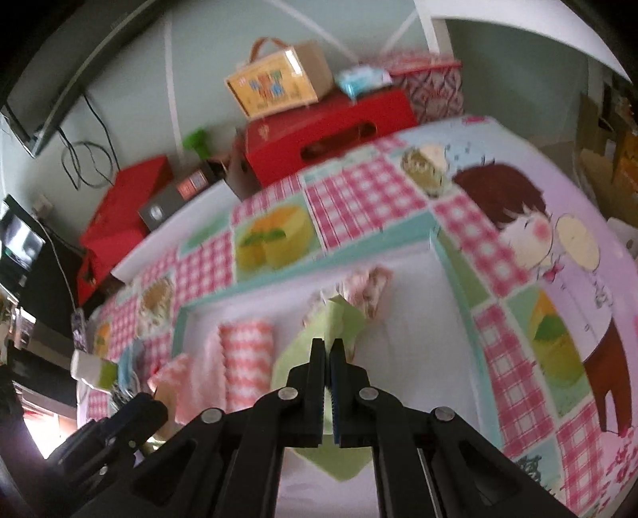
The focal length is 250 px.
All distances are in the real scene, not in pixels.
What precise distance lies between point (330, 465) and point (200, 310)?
0.221 meters

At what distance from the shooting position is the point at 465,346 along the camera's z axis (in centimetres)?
16.1

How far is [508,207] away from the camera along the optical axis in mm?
195

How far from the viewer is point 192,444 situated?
0.053 m

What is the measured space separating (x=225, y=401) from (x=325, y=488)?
118 millimetres

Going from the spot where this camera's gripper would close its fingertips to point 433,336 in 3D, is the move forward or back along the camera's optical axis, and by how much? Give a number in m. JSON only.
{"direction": "forward", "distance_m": 0.046}

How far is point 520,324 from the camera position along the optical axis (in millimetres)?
147

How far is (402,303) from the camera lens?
7.82 inches

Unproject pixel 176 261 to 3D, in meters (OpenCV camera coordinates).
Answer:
(-0.253, -0.033, 0.366)

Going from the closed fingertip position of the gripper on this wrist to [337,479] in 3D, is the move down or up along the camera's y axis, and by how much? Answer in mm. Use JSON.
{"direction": "down", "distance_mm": 107}

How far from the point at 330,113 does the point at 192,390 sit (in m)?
0.463

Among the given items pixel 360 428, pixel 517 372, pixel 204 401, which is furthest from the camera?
pixel 204 401

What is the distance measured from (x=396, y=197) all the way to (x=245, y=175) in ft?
1.127

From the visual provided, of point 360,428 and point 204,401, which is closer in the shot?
point 360,428

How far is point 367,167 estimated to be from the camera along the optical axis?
11.89 inches

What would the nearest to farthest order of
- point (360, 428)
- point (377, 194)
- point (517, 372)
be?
point (360, 428), point (517, 372), point (377, 194)

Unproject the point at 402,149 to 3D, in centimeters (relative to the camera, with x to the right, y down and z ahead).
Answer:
(11.2, -18.6, 29.8)

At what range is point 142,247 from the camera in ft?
1.387

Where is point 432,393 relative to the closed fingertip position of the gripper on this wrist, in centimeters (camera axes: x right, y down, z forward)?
(7.9, 4.6, 2.5)

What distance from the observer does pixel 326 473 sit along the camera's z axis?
0.445ft

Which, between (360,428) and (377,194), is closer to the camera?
(360,428)

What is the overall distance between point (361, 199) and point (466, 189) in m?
0.126

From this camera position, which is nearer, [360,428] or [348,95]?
[360,428]

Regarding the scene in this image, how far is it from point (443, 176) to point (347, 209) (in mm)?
126

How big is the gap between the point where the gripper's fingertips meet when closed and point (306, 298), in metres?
0.109

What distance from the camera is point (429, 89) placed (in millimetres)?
377

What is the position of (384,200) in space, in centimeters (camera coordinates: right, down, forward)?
(7.0, -9.2, 26.4)
